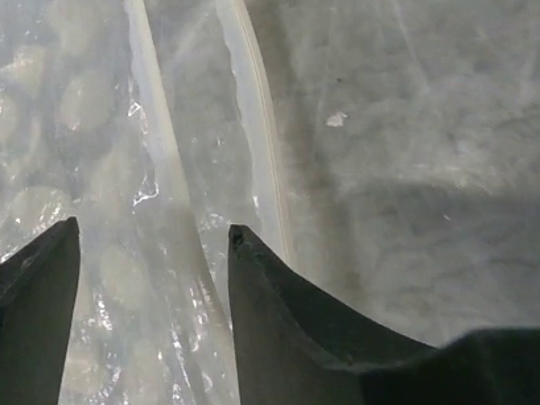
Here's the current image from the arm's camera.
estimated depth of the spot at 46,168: 26.3cm
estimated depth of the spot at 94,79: 23.4cm
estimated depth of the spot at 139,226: 22.6cm
